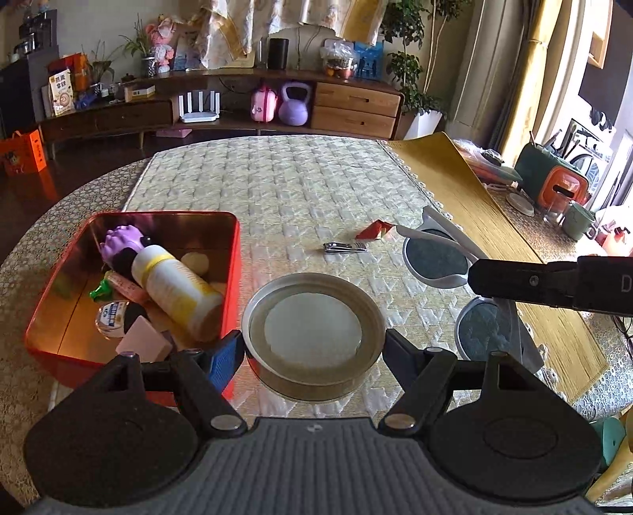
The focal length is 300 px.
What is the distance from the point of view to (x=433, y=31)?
125.3cm

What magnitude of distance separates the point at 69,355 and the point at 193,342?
0.135m

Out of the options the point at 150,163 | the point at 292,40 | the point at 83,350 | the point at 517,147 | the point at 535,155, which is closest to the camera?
the point at 83,350

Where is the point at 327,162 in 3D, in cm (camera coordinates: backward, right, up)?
(-54.7, 2.7, 19.5)

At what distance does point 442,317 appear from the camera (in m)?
0.306

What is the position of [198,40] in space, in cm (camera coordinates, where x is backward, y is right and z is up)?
(-132.1, -70.0, 135.9)

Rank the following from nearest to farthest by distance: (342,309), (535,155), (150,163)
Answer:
1. (342,309)
2. (150,163)
3. (535,155)

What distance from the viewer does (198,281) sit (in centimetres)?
23.8

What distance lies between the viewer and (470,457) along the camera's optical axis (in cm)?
4.4

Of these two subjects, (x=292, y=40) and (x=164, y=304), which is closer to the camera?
(x=164, y=304)

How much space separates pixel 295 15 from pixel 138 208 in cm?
162.4

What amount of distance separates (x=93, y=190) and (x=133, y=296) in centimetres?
32.1

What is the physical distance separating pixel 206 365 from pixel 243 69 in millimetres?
1890

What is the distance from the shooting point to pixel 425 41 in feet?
4.329

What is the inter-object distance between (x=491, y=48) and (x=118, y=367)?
6.570 ft

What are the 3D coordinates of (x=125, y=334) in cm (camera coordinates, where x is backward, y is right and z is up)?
(-22.2, -16.8, -6.2)

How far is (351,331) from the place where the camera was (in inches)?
5.56

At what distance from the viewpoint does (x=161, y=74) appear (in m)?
1.389

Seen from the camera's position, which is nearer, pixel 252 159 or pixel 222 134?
pixel 252 159

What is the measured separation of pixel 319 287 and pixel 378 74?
1971 mm

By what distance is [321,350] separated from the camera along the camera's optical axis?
0.134 meters

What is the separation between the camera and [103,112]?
132.7 cm

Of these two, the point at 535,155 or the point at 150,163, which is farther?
the point at 535,155
